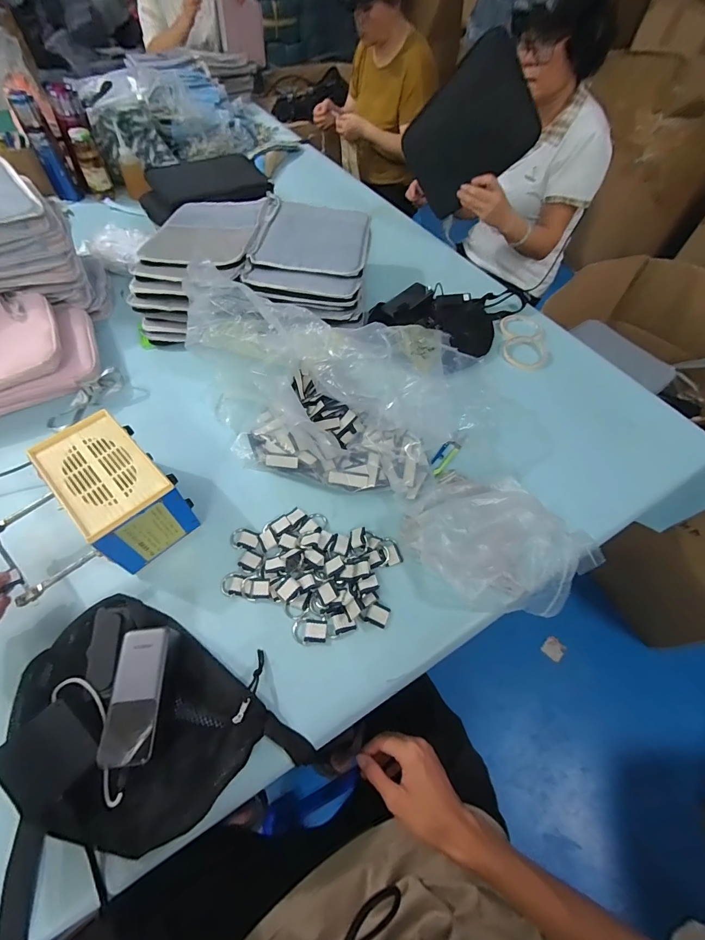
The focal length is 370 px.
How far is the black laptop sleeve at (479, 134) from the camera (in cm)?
86.6
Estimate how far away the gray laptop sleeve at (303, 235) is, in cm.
77.9
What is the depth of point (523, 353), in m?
0.78
